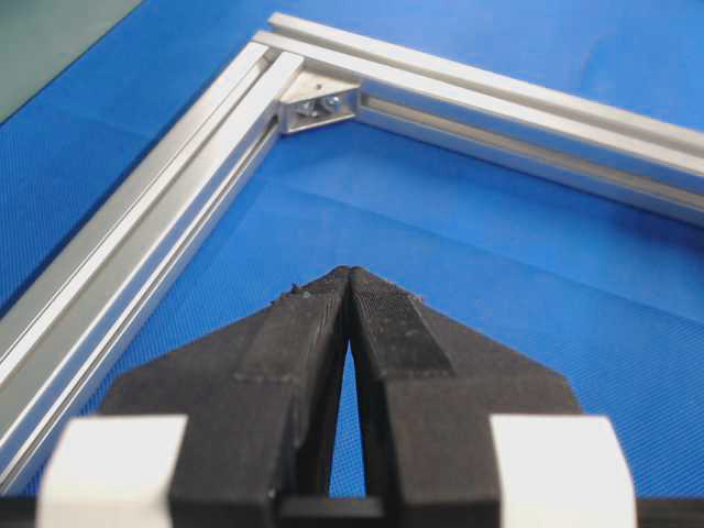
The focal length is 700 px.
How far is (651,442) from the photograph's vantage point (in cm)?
23.5

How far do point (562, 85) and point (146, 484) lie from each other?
34.9 cm

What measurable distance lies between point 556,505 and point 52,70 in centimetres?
34.7

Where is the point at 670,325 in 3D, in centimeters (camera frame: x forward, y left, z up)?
(26.6, -12.6, -2.5)

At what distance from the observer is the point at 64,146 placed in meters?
0.311

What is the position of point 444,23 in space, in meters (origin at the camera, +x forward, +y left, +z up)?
(0.398, -0.060, 0.134)

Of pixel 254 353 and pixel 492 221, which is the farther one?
pixel 492 221

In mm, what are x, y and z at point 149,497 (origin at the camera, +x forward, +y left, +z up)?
(62, 17, -21)

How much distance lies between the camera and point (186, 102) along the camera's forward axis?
33.5 cm

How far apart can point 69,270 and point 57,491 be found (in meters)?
0.185

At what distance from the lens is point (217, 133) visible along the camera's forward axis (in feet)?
0.947

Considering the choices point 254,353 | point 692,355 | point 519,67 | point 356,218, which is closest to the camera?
point 254,353

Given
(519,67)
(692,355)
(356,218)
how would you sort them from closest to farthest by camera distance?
(692,355), (356,218), (519,67)

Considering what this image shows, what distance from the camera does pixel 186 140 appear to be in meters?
0.282

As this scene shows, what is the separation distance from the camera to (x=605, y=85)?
1.207 feet

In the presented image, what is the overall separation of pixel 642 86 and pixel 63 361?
31.5cm

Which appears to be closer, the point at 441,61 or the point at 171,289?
the point at 171,289

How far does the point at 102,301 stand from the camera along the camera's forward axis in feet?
0.748

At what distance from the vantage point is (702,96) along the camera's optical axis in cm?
36.7

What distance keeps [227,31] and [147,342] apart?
201mm

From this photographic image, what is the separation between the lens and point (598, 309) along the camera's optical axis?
269 millimetres

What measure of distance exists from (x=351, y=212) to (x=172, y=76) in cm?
12.6

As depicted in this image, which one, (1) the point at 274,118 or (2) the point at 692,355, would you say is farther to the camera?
(1) the point at 274,118
